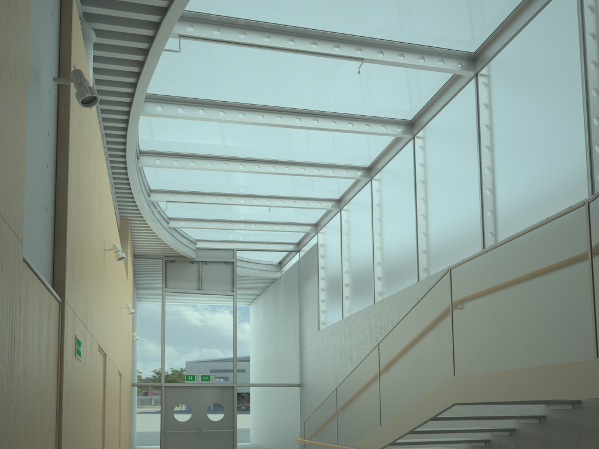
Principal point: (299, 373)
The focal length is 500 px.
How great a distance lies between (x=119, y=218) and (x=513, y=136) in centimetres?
789

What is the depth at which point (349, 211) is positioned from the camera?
1118 centimetres

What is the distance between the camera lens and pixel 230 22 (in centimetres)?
580

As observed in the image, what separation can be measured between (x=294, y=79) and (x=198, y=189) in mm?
4146

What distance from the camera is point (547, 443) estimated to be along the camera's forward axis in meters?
5.47

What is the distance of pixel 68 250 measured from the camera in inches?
124

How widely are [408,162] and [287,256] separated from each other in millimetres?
6620

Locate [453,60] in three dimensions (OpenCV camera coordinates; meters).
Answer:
(2.08, -4.23, 6.71)

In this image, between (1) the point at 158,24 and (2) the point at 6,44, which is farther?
(1) the point at 158,24

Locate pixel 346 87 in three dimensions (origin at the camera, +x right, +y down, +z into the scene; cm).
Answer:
(69, -418, 727)

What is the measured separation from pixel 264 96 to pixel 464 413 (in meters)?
5.46

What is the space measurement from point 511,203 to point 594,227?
3316 mm

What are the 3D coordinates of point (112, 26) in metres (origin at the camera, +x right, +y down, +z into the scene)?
(-1.92, -3.56, 5.10)

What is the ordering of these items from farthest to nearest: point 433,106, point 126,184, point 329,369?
point 329,369
point 126,184
point 433,106

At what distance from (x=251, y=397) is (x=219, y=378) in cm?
107

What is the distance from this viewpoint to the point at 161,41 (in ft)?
17.4

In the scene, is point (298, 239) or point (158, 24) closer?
point (158, 24)

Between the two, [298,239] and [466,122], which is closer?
[466,122]

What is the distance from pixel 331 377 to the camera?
1205 centimetres

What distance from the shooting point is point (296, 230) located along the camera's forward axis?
1316 centimetres

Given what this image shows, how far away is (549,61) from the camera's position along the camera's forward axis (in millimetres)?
5550

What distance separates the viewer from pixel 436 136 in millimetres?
7769

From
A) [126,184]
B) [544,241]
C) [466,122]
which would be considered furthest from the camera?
[126,184]
